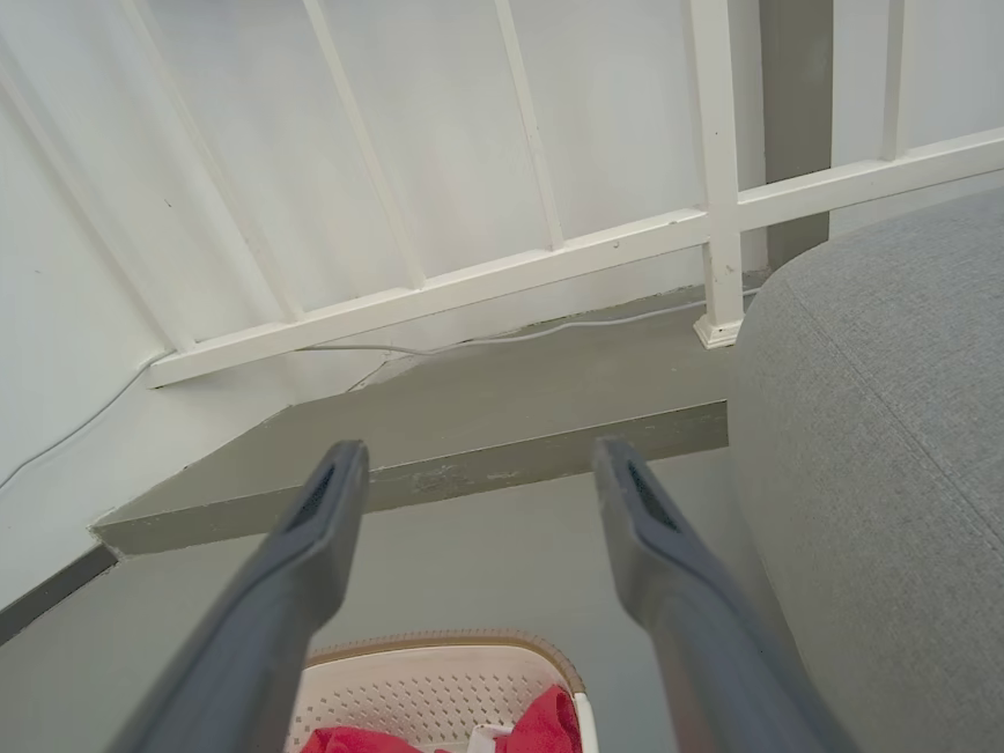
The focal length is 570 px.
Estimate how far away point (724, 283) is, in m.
0.732
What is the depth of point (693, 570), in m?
0.079
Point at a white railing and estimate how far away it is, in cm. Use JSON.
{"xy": [715, 226], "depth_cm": 69.1}
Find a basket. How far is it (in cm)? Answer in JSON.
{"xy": [421, 686], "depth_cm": 48.3}
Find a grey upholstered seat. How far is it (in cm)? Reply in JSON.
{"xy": [966, 399], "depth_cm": 24.3}
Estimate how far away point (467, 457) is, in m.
0.757
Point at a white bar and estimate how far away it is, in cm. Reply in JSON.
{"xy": [669, 231], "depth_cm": 70.0}
